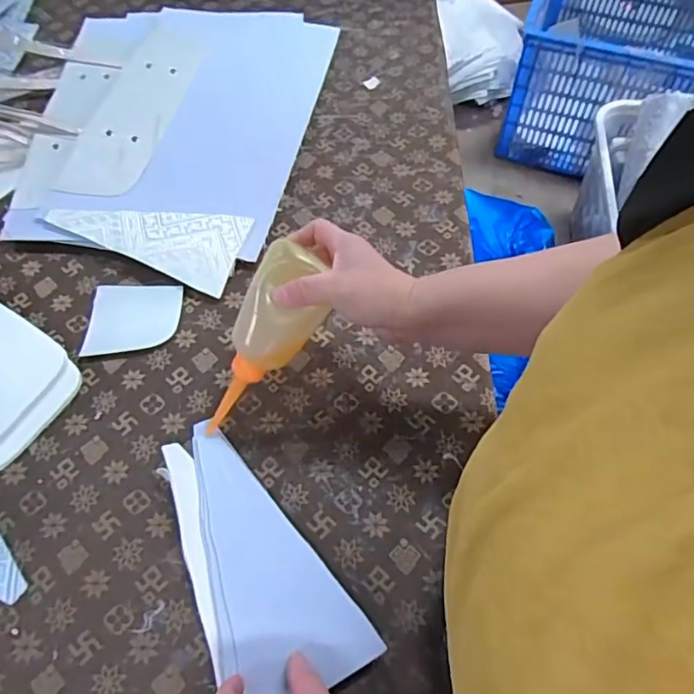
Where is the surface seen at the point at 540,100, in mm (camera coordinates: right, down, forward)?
(535, -684, 1504)

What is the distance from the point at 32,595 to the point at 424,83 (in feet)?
2.384

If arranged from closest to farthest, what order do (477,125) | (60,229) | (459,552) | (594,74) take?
(459,552), (60,229), (594,74), (477,125)

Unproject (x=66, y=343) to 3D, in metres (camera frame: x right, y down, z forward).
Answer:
(-0.290, -0.004, 0.562)

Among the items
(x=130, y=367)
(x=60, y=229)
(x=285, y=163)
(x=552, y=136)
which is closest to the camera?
(x=130, y=367)

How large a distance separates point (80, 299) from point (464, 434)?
42.6 centimetres

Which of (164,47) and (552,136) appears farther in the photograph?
(552,136)

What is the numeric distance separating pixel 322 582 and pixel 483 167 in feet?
5.015

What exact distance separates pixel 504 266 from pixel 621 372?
9.10 inches

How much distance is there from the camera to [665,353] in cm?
18.6

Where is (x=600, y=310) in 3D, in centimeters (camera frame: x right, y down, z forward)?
(10.4, -1.5, 22.1)

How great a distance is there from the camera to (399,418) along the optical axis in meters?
0.513

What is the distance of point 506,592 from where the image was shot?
18.5 centimetres

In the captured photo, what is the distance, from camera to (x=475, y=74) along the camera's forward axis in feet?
5.324

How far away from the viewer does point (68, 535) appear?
1.536 feet

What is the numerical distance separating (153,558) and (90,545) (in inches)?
2.23

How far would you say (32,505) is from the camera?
481mm

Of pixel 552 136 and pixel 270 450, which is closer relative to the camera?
pixel 270 450

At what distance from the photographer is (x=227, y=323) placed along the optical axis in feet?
1.869

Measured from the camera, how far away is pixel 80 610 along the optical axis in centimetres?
44.1

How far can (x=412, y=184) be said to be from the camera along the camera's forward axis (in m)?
0.649

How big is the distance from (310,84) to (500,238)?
0.723 m

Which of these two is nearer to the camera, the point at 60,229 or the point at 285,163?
the point at 60,229
